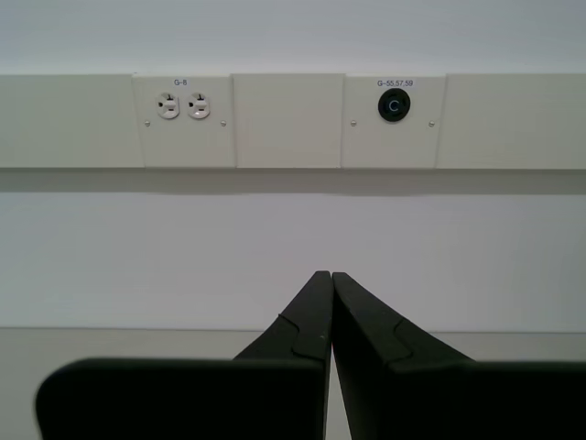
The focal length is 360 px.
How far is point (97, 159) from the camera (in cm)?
47.9
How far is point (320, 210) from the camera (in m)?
0.546
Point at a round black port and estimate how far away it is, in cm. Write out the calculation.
Position in the image: (394, 103)
Endpoints: (378, 105), (410, 105)
Apparent size = 410 - 378 = 32 px
Actual size ~ 4.0 cm
Depth = focal length * actual size / apparent size = 360 * 4.0 / 32 = 45.0 cm
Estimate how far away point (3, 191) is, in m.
0.537
